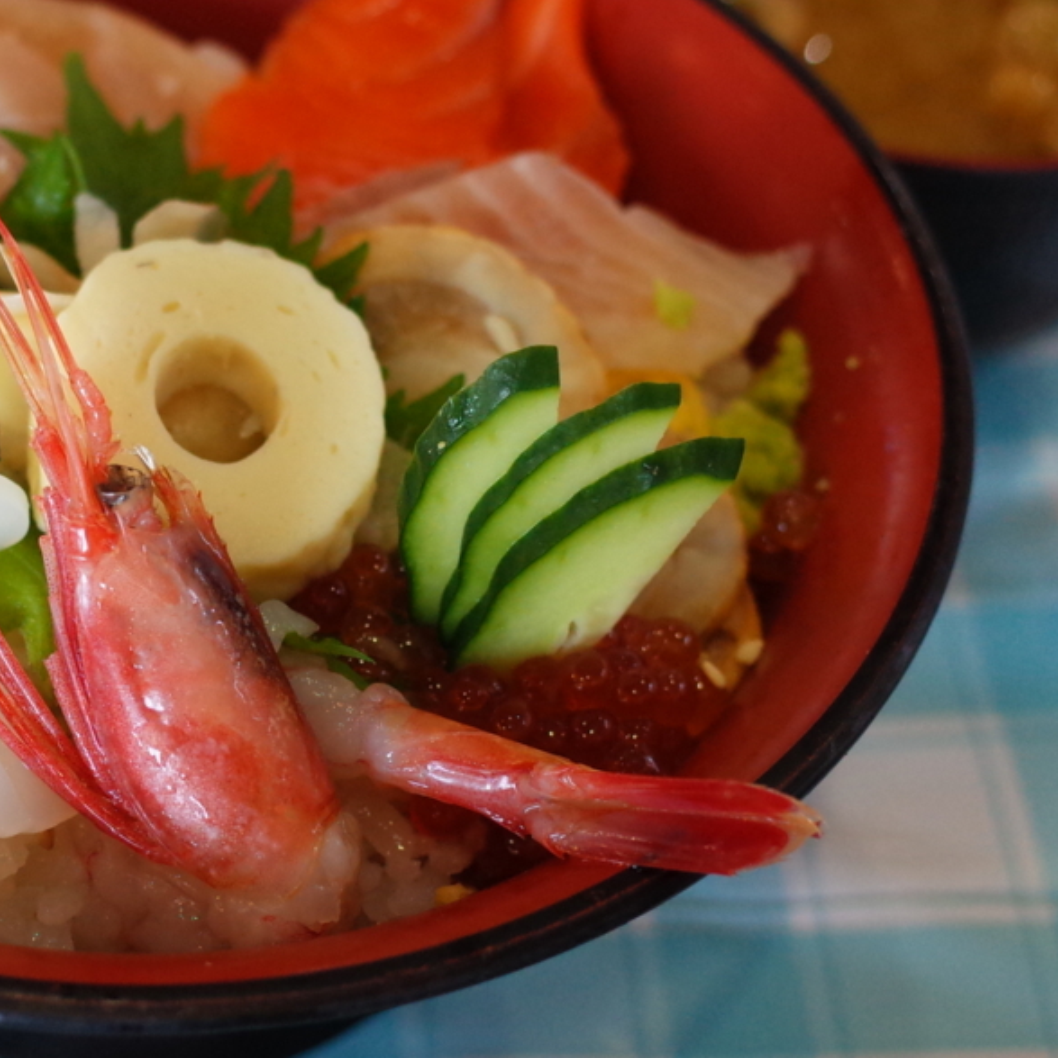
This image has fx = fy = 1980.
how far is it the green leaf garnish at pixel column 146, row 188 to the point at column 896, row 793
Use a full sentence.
The real-world distance between the green leaf garnish at pixel column 146, row 188 and the point at column 896, row 793 is approximately 0.107 m.
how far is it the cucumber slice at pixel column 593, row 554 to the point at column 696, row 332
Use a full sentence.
The real-world distance between the cucumber slice at pixel column 593, row 554 and the point at column 696, row 332 is approximately 0.050 m.
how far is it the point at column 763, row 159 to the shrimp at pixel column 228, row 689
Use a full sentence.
The real-world distance between the point at column 763, row 159 and the shrimp at pixel column 228, row 689 is approximately 0.097 m.
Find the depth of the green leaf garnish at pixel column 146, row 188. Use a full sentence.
Measured from the camera, the green leaf garnish at pixel column 146, row 188 is 0.222 m away.
